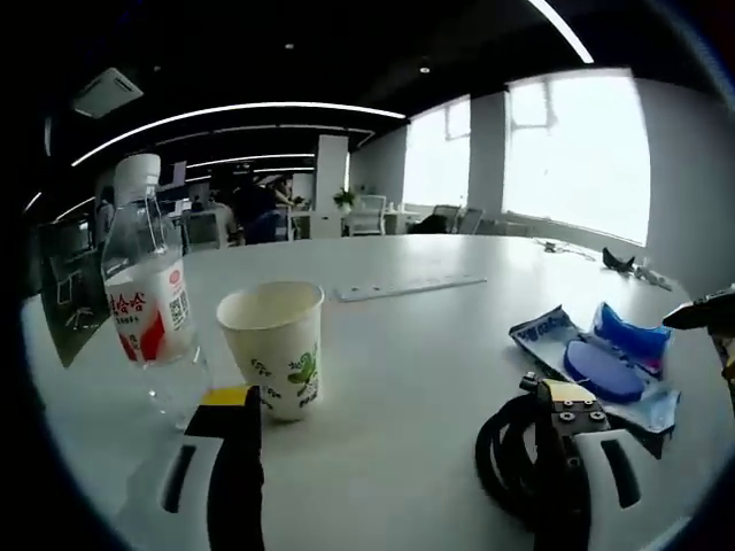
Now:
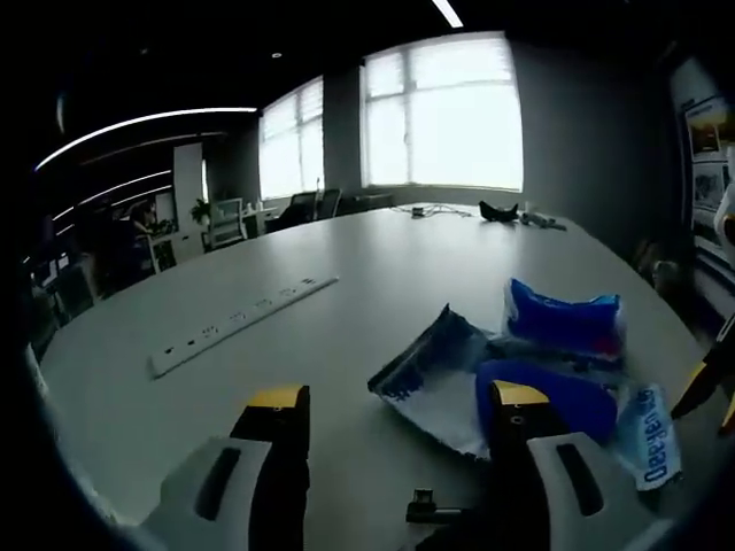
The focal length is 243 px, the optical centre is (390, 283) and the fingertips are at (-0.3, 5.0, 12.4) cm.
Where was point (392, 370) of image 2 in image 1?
[523, 327]
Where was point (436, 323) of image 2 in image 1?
[552, 312]
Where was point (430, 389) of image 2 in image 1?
[541, 342]
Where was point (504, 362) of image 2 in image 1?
[585, 342]
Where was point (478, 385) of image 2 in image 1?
[566, 351]
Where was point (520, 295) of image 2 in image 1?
[606, 313]
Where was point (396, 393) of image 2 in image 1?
[524, 338]
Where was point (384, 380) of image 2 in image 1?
[518, 330]
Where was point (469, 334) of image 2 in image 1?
[569, 326]
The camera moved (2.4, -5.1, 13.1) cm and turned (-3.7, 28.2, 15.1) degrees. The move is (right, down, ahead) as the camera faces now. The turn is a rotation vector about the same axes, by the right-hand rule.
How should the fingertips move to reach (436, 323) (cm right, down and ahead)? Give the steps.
In image 1: (552, 312)
Lens distortion: too large to triangulate
Depth ≈ 18.4 cm
Right of the camera = (x − centre x) × depth / focal length = (436 − 390) × 18.4 / 243 = 3.5 cm
Down from the camera = (y − centre y) × depth / focal length = (323 − 283) × 18.4 / 243 = 3.0 cm
From the fingertips = (right, down, depth) − fingertips = (3.5, 3.0, 18.4) − (-0.3, 5.0, 12.4) = (3.8, -2.0, 6.0) cm
Would closing now pinch that exact spot? no
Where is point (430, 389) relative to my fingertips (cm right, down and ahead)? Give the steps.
In image 1: (541, 342)
Lens distortion: large, but it mostly cancels out here
Without the rotation = (541, 342) rotated by (3.7, -28.2, -15.1) degrees = (412, 297)
Shift in y = 297 − 389 = -92 px
Pixels from centre = 297 − 283 = 14 px
Depth = (focal length × move down − pixels from centre × move ahead) / shift = (243 × (-5.1) − 14 × 13.1) / (-92) = (-1239.3 − 183.4) / (-92) = -1422.7 / (-92) = 15.5 cm
Right of the camera ≈ 2.7 cm
Down from the camera ≈ 7.3 cm
From the fingertips = (right, down, depth) − fingertips = (2.7, 7.3, 15.5) − (-0.3, 5.0, 12.4) = (3.0, 2.3, 3.1) cm
Would closing now pinch that exact spot? no
